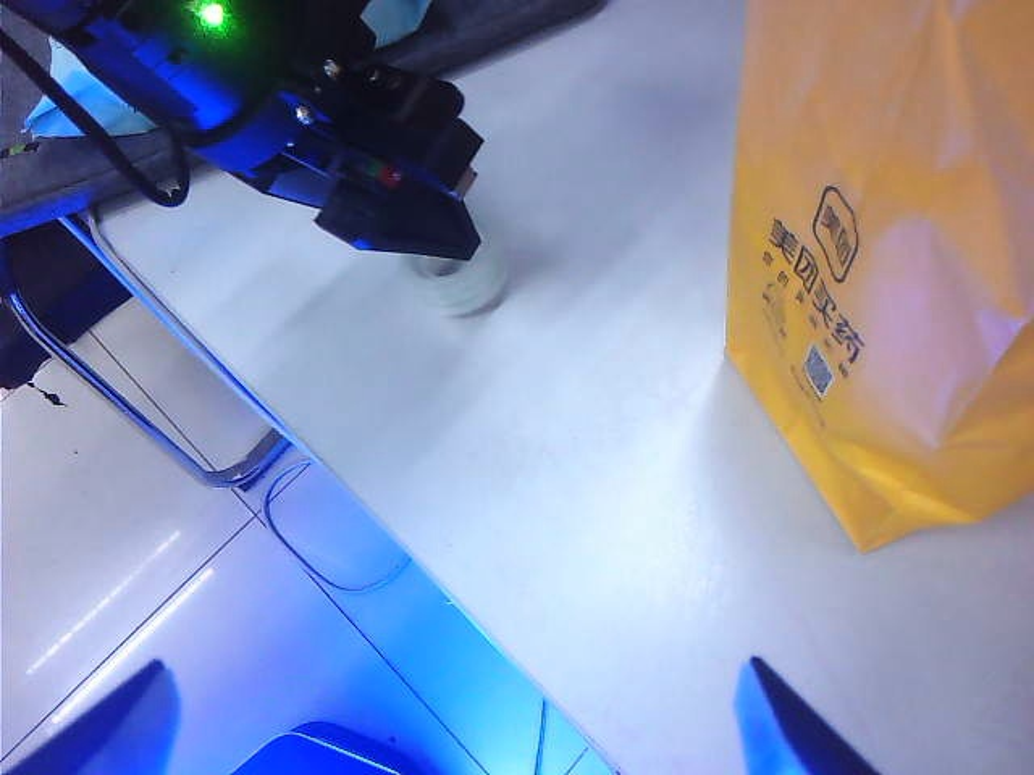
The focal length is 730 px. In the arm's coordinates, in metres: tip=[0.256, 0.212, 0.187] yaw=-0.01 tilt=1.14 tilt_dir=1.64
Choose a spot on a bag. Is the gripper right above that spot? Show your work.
Bag: at (881, 270)
Where the gripper would land: below the picture
Gap right in the picture ≈ 0.080 m
Gap up in the picture ≈ 0.092 m
Picture right, in the arm's axes = (cos(yaw), sin(yaw)) = (cos(-0.01), sin(-0.01)) = (1.000, -0.010)
Picture up, in the arm's axes = (-sin(yaw), cos(yaw)) = (0.010, 1.000)
Move = gap right × picture right + gap up × picture up = 0.080 × (1.000, -0.010) + 0.092 × (0.010, 1.000) = (0.081, 0.091) m
Goal = tip + move = (0.256, 0.212) + (0.081, 0.091) = (0.337, 0.303) m
Length of the move = √(0.081² + 0.091²) = 0.122 m
Lined up (within 0.02 m)? 0.122 ≥ 0.02, so no
